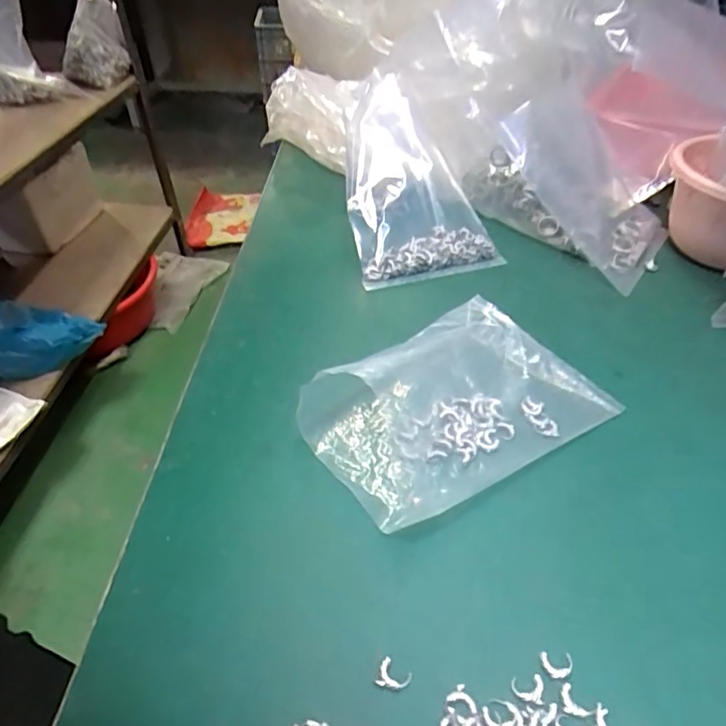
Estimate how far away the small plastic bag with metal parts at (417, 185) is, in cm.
54.7
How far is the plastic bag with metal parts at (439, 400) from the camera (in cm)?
37.1
